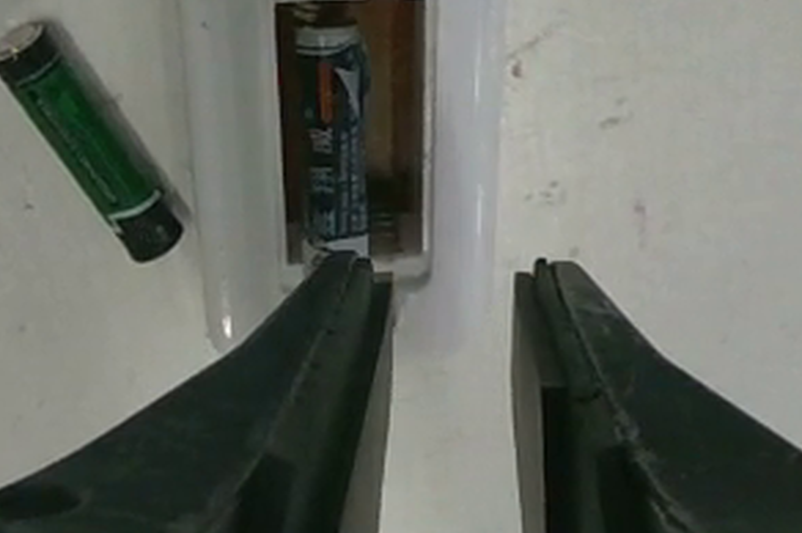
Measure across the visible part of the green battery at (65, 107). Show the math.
Actual size ≈ 4.4 cm
Edges: (9, 31), (169, 248)
Size in pixels = √((169 - 9)² + (248 - 31)²) = 270 px
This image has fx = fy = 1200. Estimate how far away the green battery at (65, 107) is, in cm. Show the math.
Depth = focal length · actual size / size in pixels = 1200 · 4.4 / 270 = 19.6 cm
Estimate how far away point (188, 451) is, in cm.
8.3
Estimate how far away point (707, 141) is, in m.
0.219
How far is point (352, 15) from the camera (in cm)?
17.1
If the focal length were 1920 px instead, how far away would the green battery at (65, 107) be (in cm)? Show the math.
Depth = focal length · actual size / size in pixels = 1920 · 4.4 / 270 = 31.3 cm
